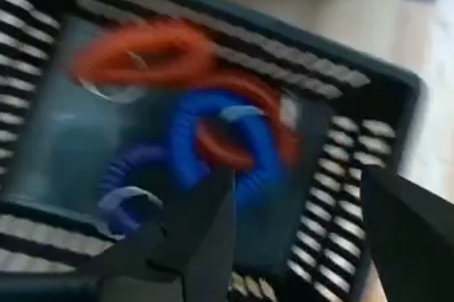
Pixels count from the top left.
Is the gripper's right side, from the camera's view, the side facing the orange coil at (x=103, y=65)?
No.

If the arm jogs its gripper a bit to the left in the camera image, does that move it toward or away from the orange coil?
Toward.

